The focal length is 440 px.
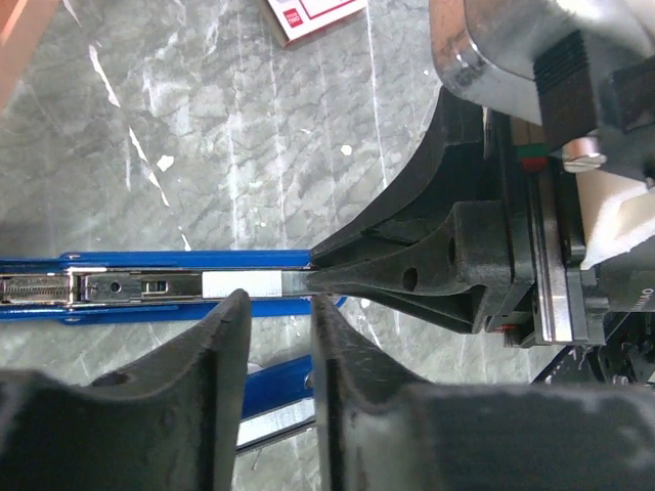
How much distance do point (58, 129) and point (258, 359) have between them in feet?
0.485

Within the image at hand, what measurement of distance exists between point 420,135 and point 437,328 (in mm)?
134

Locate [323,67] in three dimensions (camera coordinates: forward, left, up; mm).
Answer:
(273, 3, 110)

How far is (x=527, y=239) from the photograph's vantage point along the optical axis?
4.30 inches

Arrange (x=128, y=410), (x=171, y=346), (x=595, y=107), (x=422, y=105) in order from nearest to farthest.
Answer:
1. (x=128, y=410)
2. (x=595, y=107)
3. (x=171, y=346)
4. (x=422, y=105)

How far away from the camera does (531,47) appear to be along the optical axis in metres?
0.066

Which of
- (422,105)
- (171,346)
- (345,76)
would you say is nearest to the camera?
(171,346)

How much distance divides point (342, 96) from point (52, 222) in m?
0.180

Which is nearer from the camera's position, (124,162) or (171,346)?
(171,346)

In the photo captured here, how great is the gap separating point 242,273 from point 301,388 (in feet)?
0.247

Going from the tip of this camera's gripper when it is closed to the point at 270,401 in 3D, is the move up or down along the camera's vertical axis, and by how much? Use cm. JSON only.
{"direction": "down", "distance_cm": 6.1}

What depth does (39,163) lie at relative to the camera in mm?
186

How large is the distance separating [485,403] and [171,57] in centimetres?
23.6

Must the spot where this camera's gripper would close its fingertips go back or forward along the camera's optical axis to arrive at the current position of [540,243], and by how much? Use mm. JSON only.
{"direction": "back", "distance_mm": 38}

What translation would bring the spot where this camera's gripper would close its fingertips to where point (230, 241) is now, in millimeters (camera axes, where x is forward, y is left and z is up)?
(83, 35, 20)

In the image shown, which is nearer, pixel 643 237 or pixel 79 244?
pixel 643 237

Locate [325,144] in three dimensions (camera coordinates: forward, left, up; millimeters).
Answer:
(269, 1, 61)

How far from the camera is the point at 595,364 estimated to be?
0.390 metres

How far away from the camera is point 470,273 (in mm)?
112

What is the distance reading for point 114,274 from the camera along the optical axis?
17.5 centimetres

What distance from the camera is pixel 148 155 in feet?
0.694

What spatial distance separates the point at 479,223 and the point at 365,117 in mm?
191

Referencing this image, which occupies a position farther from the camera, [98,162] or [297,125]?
[297,125]

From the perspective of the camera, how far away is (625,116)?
0.065 meters

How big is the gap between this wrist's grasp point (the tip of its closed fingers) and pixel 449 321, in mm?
82

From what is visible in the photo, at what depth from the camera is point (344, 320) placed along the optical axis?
115 millimetres

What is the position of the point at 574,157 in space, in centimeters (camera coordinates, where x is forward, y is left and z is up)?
(6.9, -3.7, 1.3)
